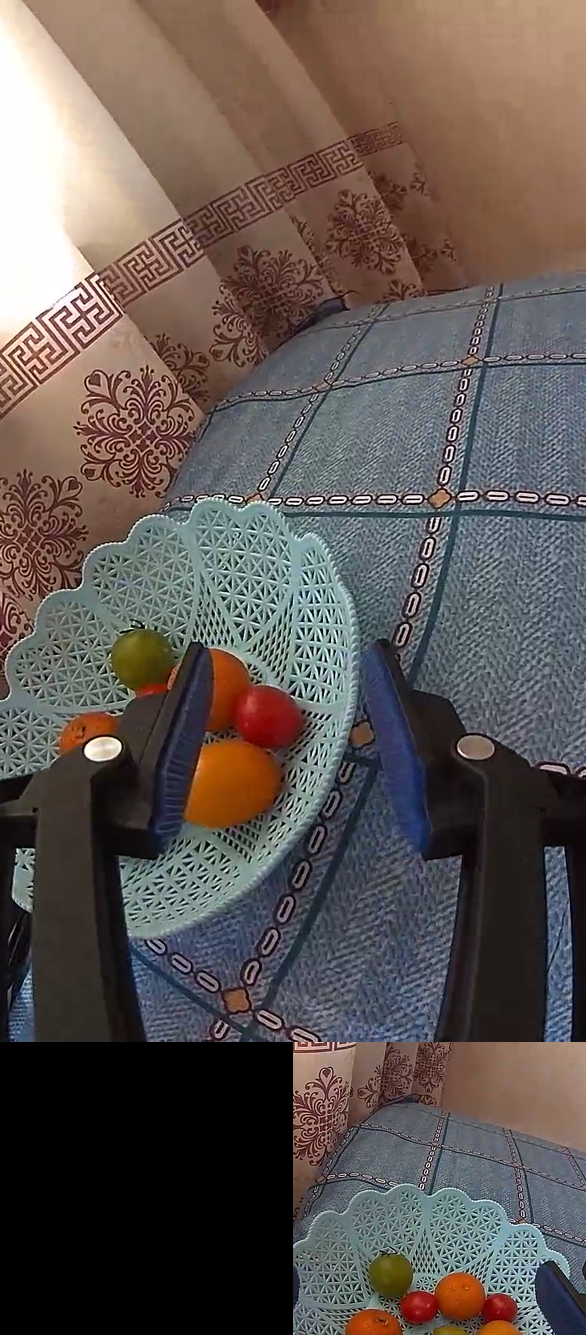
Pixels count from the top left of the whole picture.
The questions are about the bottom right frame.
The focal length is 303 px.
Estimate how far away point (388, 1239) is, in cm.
26.2
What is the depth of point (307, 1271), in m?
0.197
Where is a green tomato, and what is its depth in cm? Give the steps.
Position in the image: (389, 1275)
Edge pixels: (367, 1276), (413, 1276)
Apparent size = 413 - 367 = 46 px
Real size ≈ 3.5 cm
Distance from the camera = focal length * real size / apparent size = 303 * 3.5 / 46 = 23.1 cm
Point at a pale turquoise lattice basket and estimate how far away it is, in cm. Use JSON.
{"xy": [369, 1223], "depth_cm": 25.3}
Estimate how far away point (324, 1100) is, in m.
0.362
